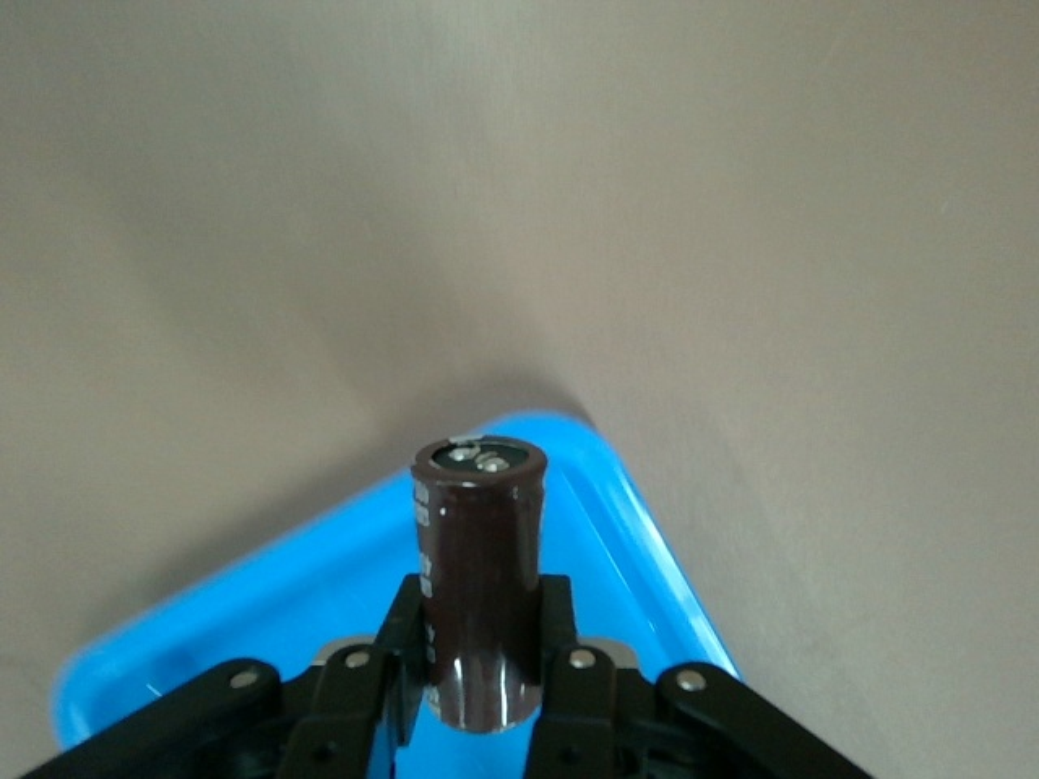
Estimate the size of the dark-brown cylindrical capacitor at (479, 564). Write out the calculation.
True size ~ 6.4 cm
Edges: (479, 438), (479, 732)
Apparent size = 732 - 438 = 294 px
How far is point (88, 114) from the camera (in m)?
0.258
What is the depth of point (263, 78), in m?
0.254
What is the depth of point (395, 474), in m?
0.275
